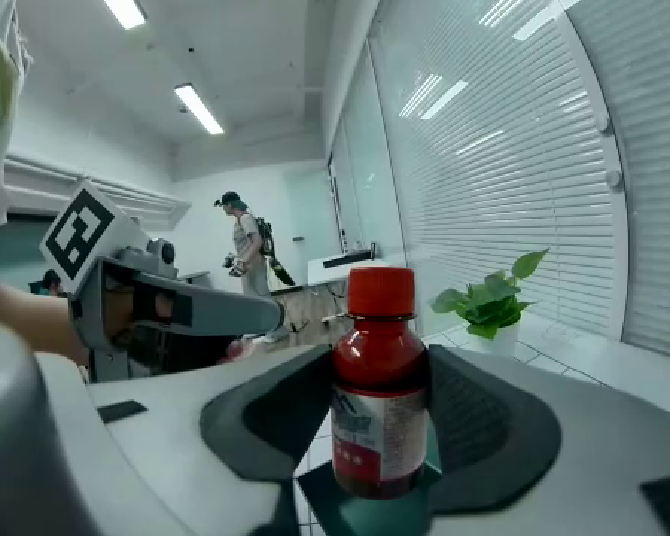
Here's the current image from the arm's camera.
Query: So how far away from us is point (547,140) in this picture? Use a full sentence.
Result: Point (547,140) has a depth from the camera of 0.3 m.
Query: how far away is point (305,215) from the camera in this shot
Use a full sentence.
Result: Point (305,215) is at a depth of 4.2 m.
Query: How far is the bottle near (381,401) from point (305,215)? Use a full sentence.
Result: From the bottle near (381,401) to point (305,215) it is 4.3 m.
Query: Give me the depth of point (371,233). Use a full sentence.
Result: Relative to the camera, point (371,233) sits at a depth of 2.1 m.
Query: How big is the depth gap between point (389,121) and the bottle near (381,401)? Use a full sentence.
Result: The range offset of point (389,121) beyond the bottle near (381,401) is 1.1 m.
